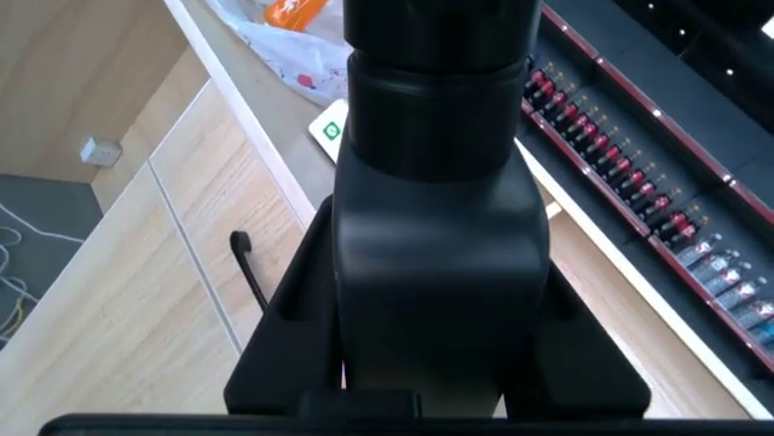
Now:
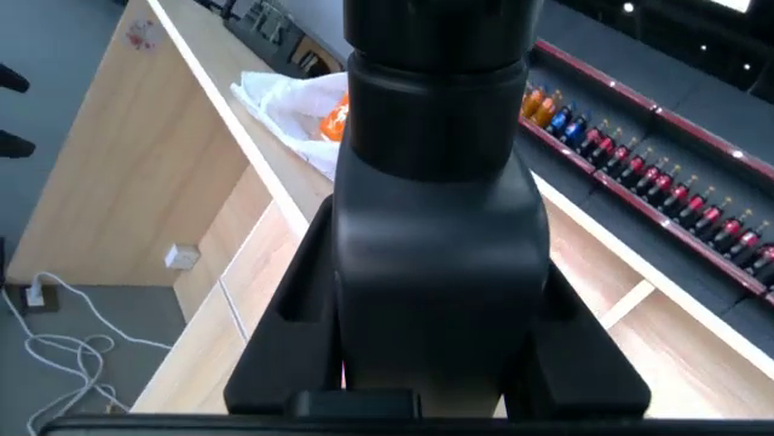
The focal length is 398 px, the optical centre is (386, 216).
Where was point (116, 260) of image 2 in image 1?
[19, 147]
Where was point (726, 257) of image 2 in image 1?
[626, 203]
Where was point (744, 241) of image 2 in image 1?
[643, 190]
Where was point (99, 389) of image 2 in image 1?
[7, 282]
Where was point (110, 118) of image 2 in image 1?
out of view
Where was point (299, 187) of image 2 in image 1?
[240, 74]
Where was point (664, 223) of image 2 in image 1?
[584, 168]
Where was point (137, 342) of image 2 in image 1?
[47, 235]
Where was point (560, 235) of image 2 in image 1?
hidden
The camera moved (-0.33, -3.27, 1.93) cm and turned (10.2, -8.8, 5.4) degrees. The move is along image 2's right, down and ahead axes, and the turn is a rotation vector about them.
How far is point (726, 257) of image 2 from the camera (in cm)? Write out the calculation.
In image 1: (626, 203)
Lens distortion: small
Without the rotation = (626, 203) rotated by (-10.2, 8.8, -5.4) degrees = (721, 248)
Parallax in y = 248 - 257 = -9 px, too small to triangulate
Depth ≈ 160.7 cm
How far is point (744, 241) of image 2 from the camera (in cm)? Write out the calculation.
In image 1: (643, 190)
Lens distortion: small
Without the rotation = (643, 190) rotated by (-10.2, 8.8, -5.4) degrees = (739, 232)
Parallax in y = 232 - 241 = -9 px, too small to triangulate
Depth ≈ 158.3 cm
